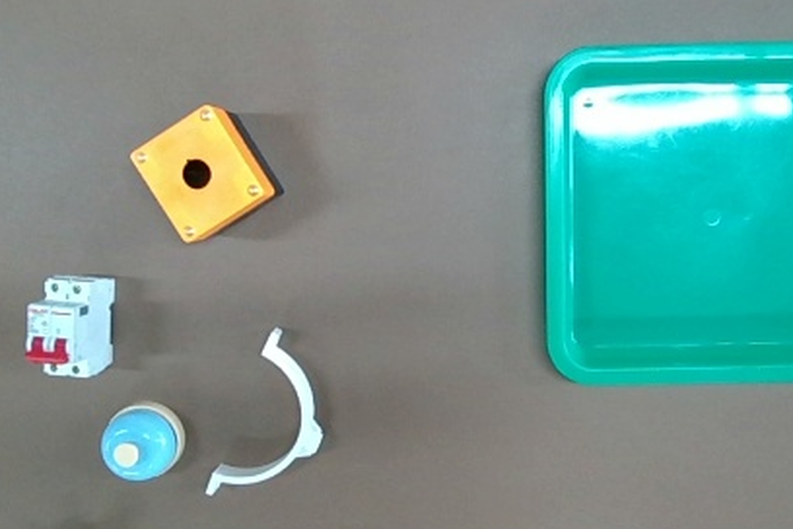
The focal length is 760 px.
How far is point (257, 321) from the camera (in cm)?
63.0
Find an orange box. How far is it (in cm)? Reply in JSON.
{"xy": [203, 170], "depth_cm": 56.1}
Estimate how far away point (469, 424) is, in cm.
63.8
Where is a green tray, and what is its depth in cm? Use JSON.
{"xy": [562, 216], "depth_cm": 58.7}
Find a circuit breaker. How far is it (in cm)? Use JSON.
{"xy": [68, 325], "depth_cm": 56.8}
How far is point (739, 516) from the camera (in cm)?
64.3
